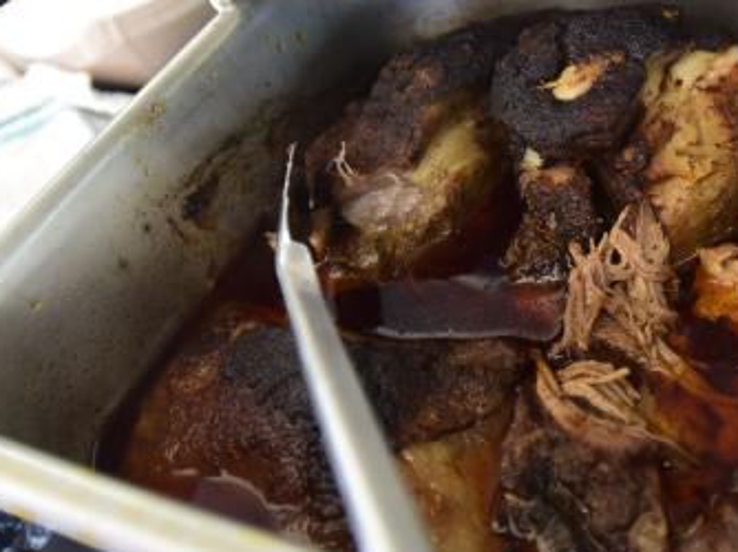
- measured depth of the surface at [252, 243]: 374 millimetres
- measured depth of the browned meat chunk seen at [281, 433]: 304 millimetres
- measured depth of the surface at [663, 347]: 310 millimetres
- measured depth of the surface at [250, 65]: 369 millimetres
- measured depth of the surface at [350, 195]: 349 millimetres
